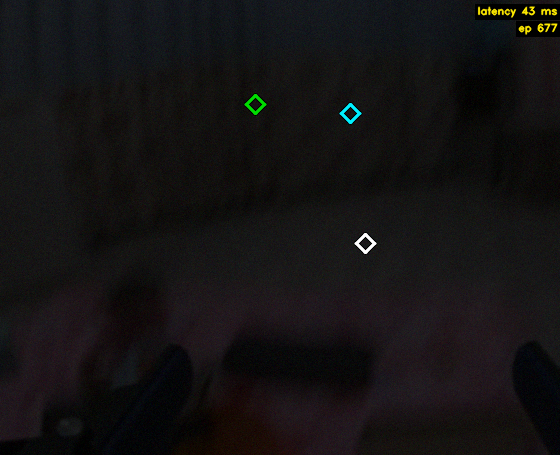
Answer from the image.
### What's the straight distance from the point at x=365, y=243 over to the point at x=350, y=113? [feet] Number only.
3.8

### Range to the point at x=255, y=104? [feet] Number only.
7.8

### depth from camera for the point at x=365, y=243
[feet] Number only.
6.1

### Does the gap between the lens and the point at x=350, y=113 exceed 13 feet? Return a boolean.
False

